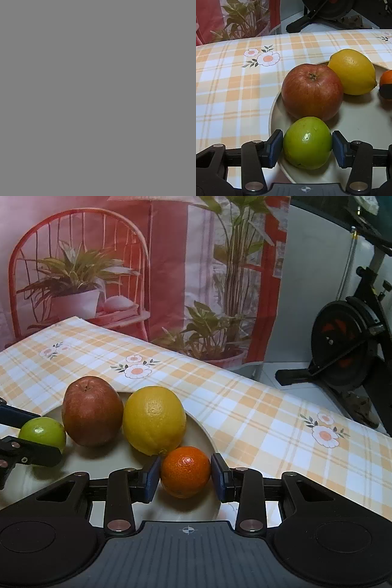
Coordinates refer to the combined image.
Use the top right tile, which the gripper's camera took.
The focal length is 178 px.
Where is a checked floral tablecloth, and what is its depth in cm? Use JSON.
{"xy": [203, 83], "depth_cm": 24.9}
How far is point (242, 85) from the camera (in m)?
0.25
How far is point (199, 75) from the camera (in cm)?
26.1
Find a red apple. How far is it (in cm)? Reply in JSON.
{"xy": [312, 94], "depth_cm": 16.6}
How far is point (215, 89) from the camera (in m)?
0.24
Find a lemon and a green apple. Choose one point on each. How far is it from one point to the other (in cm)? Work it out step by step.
Lemon: at (352, 71), depth: about 19.8 cm
Green apple: at (308, 143), depth: about 13.3 cm
Difference in the image plane: about 8.1 cm
Depth difference = 19.8 - 13.3 = 6.5 cm
Distance = sqrt(difference in the image plane^2 + depth difference^2) = sqrt(8.1^2 + 6.5^2) = 10.4 cm
